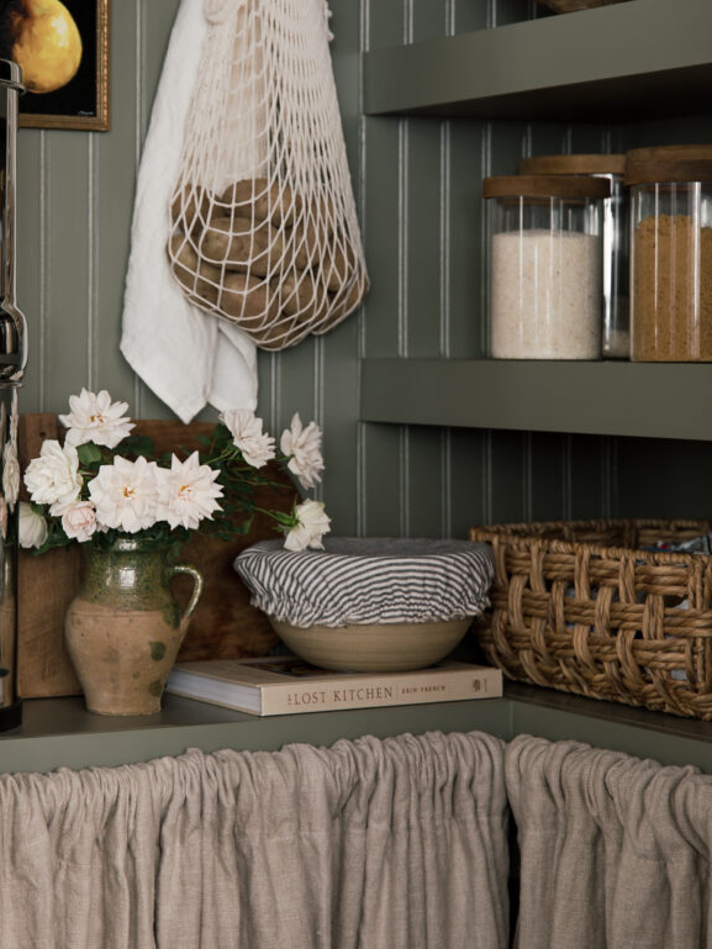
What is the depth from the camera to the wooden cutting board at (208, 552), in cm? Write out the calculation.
Opposite edges: (48, 413), (48, 699)
Real span across the view ≈ 29.4 cm
Apparent span = 699 − 413 = 286 px
Focal length ≈ 2550 px
Depth = focal length × real span / apparent span = 2550 × 29.4 / 286 = 262.1 cm
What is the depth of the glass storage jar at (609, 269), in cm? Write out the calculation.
Opposite edges: (585, 154), (603, 357)
Real span across the view ≈ 20.6 cm
Apparent span = √((603 − 585)² + (357 − 154)²) = 204 px
Depth = focal length × real span / apparent span = 2550 × 20.6 / 204 = 257.5 cm
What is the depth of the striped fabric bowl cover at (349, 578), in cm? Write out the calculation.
Opposite edges: (242, 581), (494, 571)
Real span across the view ≈ 24.4 cm
Apparent span = √((494 − 242)² + (581 − 571)²) = 252 px
Depth = focal length × real span / apparent span = 2550 × 24.4 / 252 = 246.9 cm
